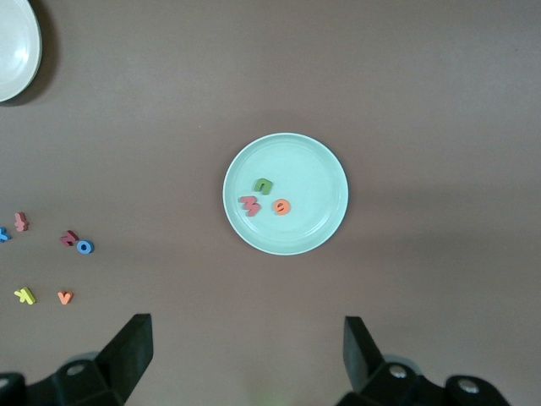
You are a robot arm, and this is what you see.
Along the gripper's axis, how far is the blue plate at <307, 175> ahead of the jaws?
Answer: 0.374m.
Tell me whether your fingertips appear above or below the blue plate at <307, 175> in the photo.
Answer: Below.
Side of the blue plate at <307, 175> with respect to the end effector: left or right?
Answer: Right.
